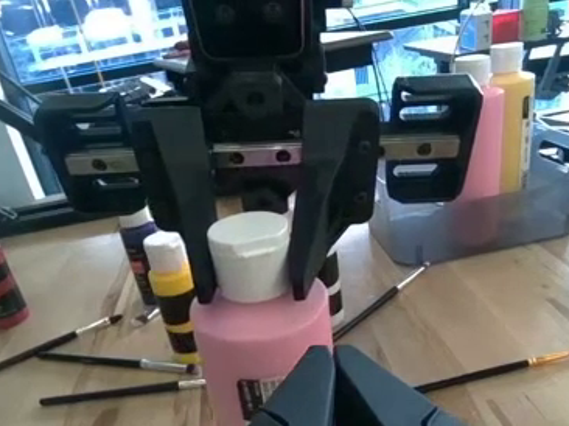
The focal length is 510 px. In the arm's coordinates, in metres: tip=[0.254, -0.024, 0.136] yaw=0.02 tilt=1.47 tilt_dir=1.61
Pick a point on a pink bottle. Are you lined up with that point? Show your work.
Pink bottle: at (258, 328)
Spot straight below the gripper: below the image
Offset right in the image ≈ -0.025 m
Offset up in the image ≈ 0.048 m
Image right, in the arm's axes = (cos(yaw), sin(yaw)) = (cos(0.02), sin(0.02)) = (1.000, 0.020)
Image up, in the arm's axes = (-sin(yaw), cos(yaw)) = (-0.020, 1.000)
Move = offset right × image right + offset up × image up = -0.025 × (1.000, 0.020) + 0.048 × (-0.020, 1.000) = (-0.026, 0.048) m
Target = tip + move = (0.254, -0.024) + (-0.026, 0.048) = (0.228, 0.024) m
Length of the move = √((-0.026)² + 0.048²) = 0.055 m
Lined up (within 0.02 m)? 0.055 ≥ 0.02, so no
